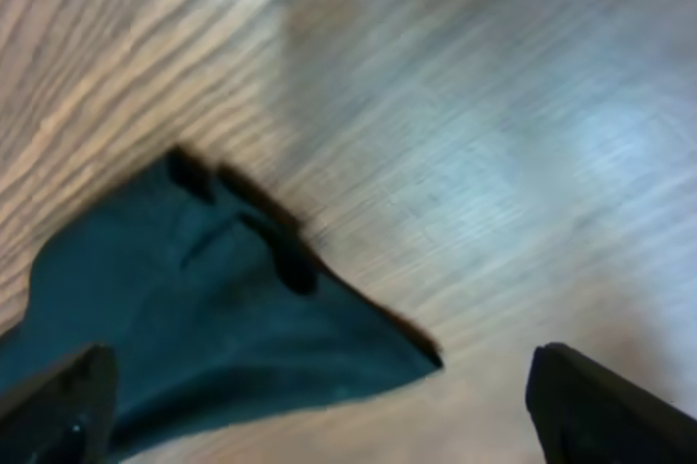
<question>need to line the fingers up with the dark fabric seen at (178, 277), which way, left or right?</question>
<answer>Left</answer>
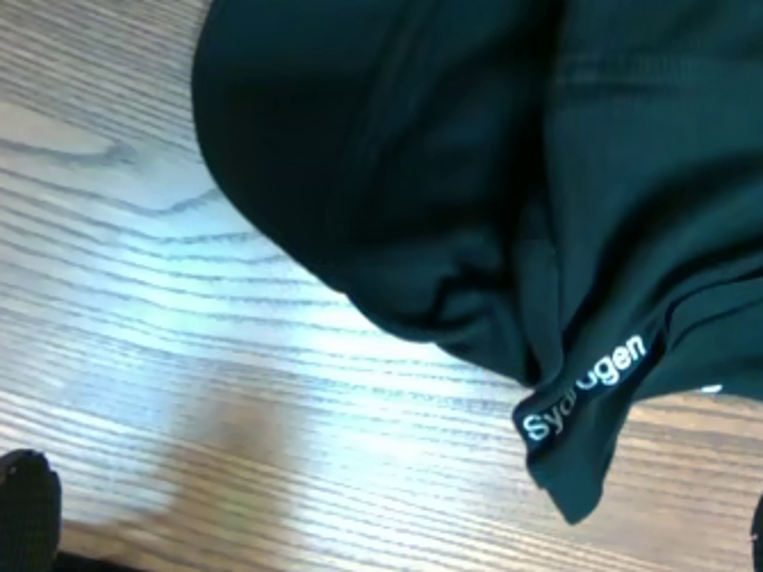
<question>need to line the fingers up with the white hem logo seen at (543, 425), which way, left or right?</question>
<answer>Right</answer>
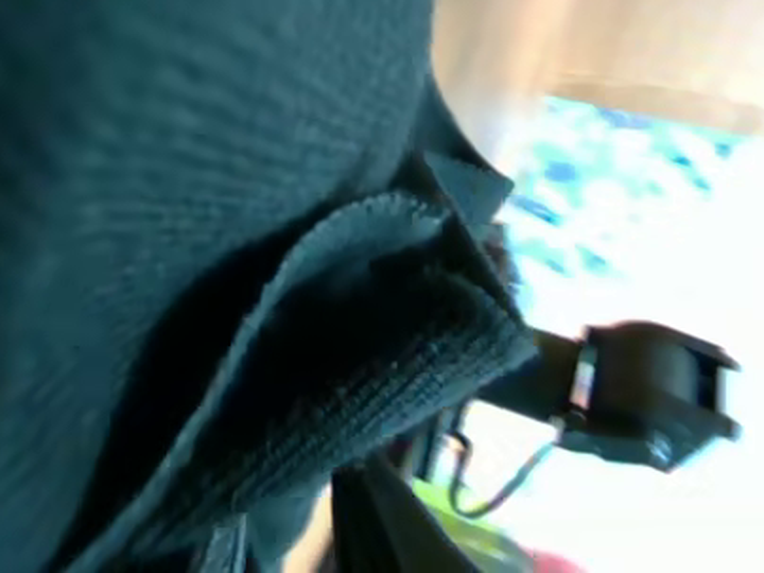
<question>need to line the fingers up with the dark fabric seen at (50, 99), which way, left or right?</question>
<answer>Left</answer>
